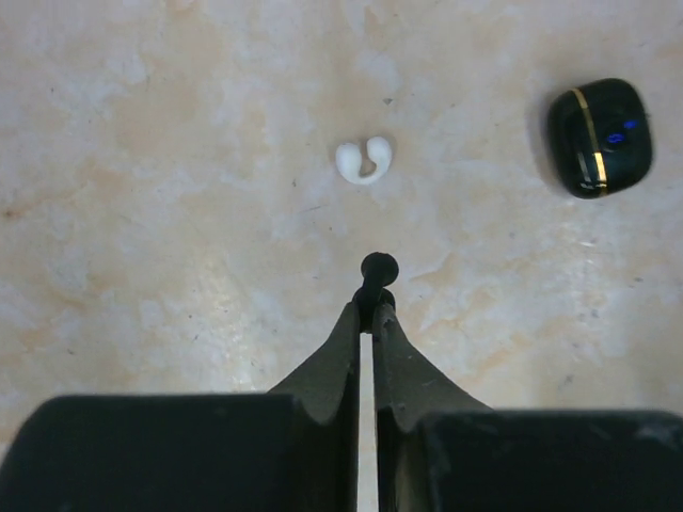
Seen from the camera, point (99,47) lies at a depth of 9.6 in.
Relative to the camera, point (132,97) sits at a depth of 9.7 in.
Point (582,56) sits 8.6 in from the camera.
The depth of point (584,309) is 9.3 in.
From point (14,299) to point (132,97) it is 5.3 in.
Point (492,237) has a depth from the camera of 9.3 in.
In camera coordinates, point (426,306) has a depth of 9.7 in.
Point (14,299) appears at a camera distance of 10.6 in.
